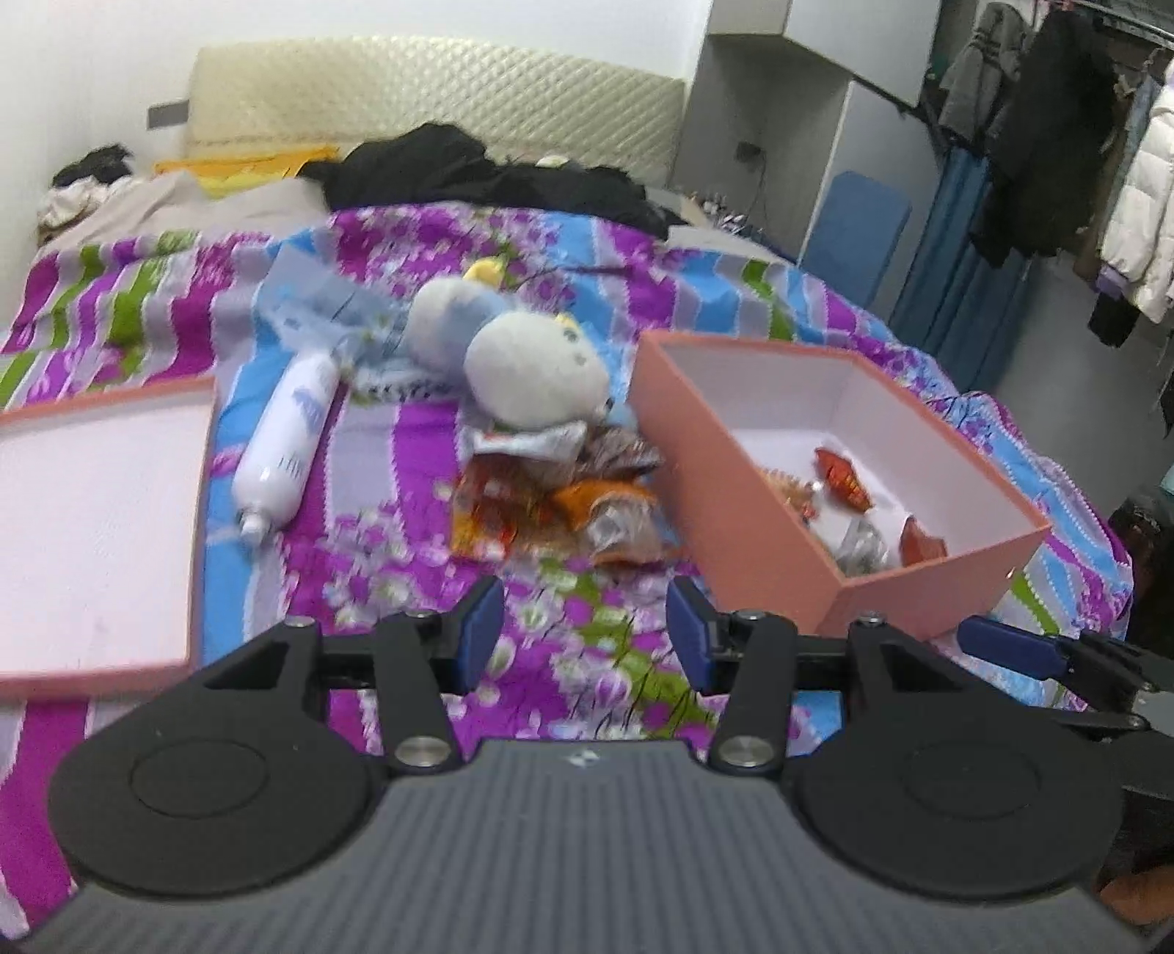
- The plush toy at 532,369 less wide than 7cm?
1. No
2. Yes
- 1
- Estimate the distance between the camera and the box at 739,528.
1. 11cm
2. 6cm
3. 20cm
4. 37cm
- 4
- Can you tell how far the plush toy at 532,369 is from the camera?
1. 95cm
2. 21cm
3. 45cm
4. 10cm
- 3
- depth of the white tube at 275,465
1. 19cm
2. 37cm
3. 5cm
4. 10cm
- 2
